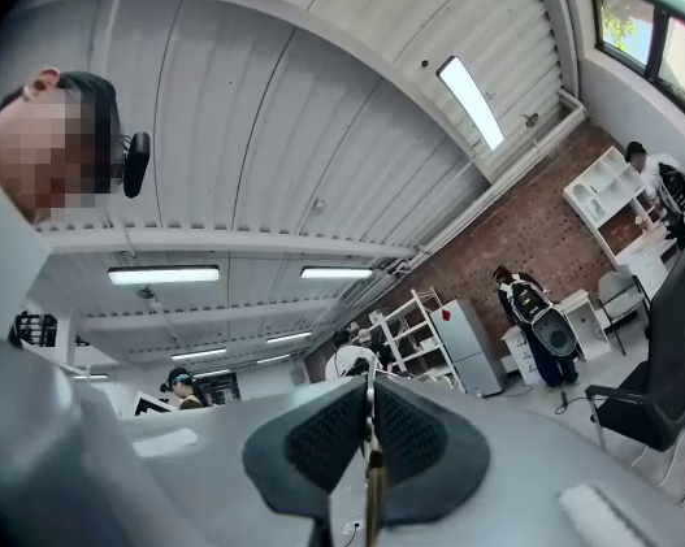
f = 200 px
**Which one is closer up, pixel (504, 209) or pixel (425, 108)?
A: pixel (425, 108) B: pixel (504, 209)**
A

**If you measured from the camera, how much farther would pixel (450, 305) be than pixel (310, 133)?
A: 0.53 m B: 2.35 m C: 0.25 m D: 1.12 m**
D

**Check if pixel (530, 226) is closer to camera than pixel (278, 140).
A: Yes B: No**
B

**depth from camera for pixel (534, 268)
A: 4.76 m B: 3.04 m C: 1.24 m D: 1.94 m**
D

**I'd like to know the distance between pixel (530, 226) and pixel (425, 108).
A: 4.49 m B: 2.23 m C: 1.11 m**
B

